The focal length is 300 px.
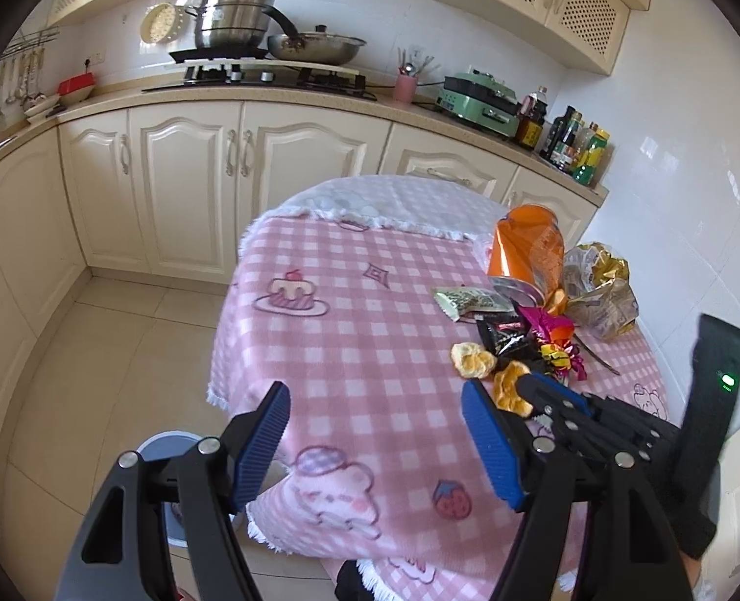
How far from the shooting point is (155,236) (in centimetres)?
87.4

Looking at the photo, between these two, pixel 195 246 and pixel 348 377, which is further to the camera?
pixel 195 246

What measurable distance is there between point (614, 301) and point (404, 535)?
0.331 meters

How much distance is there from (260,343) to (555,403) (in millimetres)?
192

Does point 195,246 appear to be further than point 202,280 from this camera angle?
No

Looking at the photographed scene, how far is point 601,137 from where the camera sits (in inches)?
27.96

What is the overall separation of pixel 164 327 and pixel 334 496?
1.094m

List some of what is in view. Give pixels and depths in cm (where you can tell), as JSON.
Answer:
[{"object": "green appliance", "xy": [480, 103], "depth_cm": 75.0}, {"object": "blue bin", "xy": [169, 450]}, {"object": "stove", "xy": [287, 80]}]

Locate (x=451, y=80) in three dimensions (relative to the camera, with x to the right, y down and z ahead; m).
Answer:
(0.290, -0.798, 0.846)

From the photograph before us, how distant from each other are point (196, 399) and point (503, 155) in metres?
1.182

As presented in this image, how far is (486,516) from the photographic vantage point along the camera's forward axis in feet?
0.423

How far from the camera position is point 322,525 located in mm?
149

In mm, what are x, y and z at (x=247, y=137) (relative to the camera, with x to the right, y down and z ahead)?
(-339, -448, 694)

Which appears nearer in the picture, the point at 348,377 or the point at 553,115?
the point at 348,377

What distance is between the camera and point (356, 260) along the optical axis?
27.2 cm

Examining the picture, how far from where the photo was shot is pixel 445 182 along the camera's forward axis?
516mm

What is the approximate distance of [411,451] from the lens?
0.504ft

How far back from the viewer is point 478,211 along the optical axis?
452 millimetres
